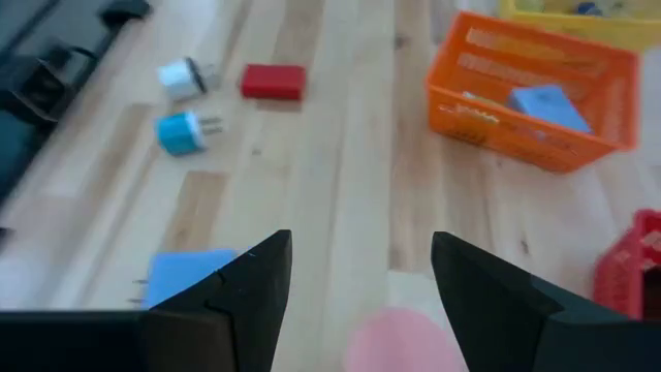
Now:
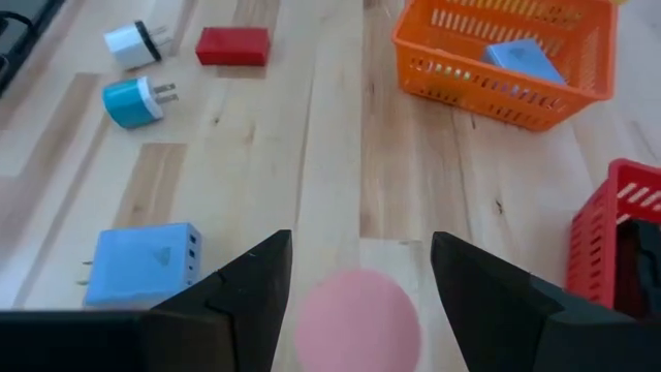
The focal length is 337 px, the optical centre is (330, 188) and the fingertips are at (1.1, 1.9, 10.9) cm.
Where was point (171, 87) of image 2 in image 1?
[216, 120]
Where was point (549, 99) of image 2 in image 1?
[573, 146]
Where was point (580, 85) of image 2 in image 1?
[603, 132]
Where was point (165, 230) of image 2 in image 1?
[210, 256]
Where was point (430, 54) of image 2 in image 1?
[460, 99]
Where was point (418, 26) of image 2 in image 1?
[447, 69]
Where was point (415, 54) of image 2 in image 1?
[444, 98]
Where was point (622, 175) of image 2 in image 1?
[647, 225]
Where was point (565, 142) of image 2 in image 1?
[587, 186]
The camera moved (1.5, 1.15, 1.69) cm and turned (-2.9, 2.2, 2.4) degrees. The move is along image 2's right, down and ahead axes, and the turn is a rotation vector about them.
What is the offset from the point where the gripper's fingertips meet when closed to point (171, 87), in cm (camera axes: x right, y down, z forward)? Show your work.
In image 1: (216, 120)
Lens distortion: small
With the camera's turn undone = (216, 120) rotated by (2.9, -2.2, -2.4) degrees = (197, 106)
Shift in x = 197 - 171 = 26 px
Pixels from centre = 197 - 330 = -133 px
Depth = (focal length × move right - pixels from centre × move ahead) / shift = (337 × 1.5 - (-133) × 1.69) / 26 = (505.5 - (-224.77)) / 26 = 730.27 / 26 = 28.1 cm
Right of the camera = (x - centre x) × depth / focal length = (171 - 330) × 28.1 / 337 = -13.3 cm
Down from the camera = (y - centre y) × depth / focal length = (87 - 188) × 28.1 / 337 = -8.4 cm
From the fingertips = (right, down, depth) - fingertips = (-13.3, -8.4, 28.1) - (1.1, 1.9, 10.9) = (-14.4, -10.3, 17.2) cm
Between the fingers? no
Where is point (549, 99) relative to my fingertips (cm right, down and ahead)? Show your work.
In image 1: (573, 146)
Lens distortion: small
With the camera's turn undone = (573, 146) rotated by (2.9, -2.2, -2.4) degrees = (553, 120)
Shift in y = 120 - 99 = 21 px
Pixels from centre = 120 - 188 = -68 px
Depth = (focal length × move down - pixels from centre × move ahead) / shift = (337 × 1.15 - (-68) × 1.69) / 21 = (387.55 - (-114.92)) / 21 = 502.47 / 21 = 23.9 cm
Right of the camera ≈ 15.7 cm
Down from the camera ≈ -6.4 cm
From the fingertips = (right, down, depth) - fingertips = (15.7, -6.4, 23.9) - (1.1, 1.9, 10.9) = (14.6, -8.3, 13.0) cm
Between the fingers? no
